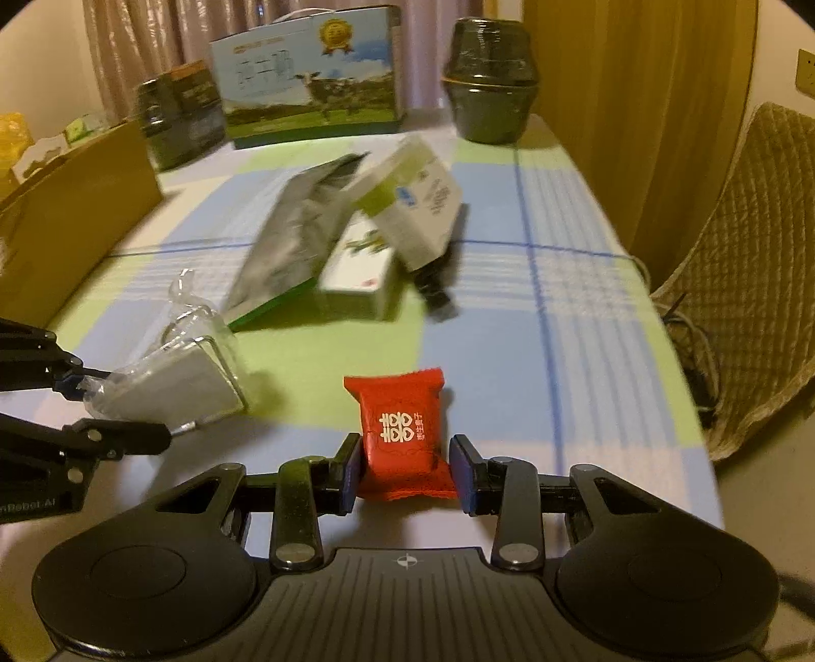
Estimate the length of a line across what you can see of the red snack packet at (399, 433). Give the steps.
Physical span ≈ 4.7 cm
Edge pixels: (393, 375), (406, 496)
Span in pixels = √((406 − 393)² + (496 − 375)²) = 122 px
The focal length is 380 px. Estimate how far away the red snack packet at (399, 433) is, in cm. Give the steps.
Distance = focal length × physical span ÷ span in pixels = 380 × 4.7 ÷ 122 = 14.6 cm
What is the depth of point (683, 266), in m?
0.655
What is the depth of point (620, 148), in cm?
57.7
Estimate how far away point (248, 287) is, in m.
0.232
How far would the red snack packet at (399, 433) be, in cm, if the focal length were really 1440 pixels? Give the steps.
Distance = focal length × physical span ÷ span in pixels = 1440 × 4.7 ÷ 122 = 55.5 cm
